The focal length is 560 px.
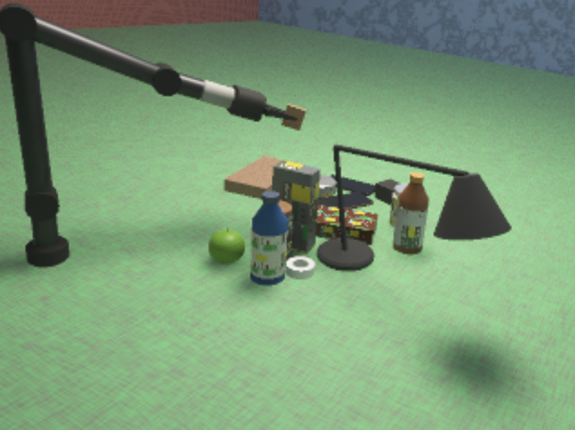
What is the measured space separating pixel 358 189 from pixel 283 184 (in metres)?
0.400

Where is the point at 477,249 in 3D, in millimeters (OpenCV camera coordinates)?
(429, 80, 1212)

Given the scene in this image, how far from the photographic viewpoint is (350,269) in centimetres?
110.6

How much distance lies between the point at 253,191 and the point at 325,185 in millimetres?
182

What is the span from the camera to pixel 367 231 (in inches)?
47.46

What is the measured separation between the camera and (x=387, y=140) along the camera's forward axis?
6.328ft

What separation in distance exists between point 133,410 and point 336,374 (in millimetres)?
277

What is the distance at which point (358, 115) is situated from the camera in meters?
2.223

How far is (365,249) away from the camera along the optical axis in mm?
1161

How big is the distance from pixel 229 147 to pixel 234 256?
2.390ft

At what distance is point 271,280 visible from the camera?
105.8 cm

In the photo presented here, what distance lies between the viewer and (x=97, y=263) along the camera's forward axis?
44.10 inches

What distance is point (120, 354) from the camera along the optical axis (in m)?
0.887

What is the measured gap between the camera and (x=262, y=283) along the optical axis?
3.485 ft

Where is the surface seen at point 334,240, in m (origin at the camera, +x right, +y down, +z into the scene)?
(0.103, 0.054, 1.194)

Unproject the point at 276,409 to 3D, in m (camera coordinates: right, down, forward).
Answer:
(-0.011, 0.263, 0.784)

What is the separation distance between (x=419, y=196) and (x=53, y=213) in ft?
2.250
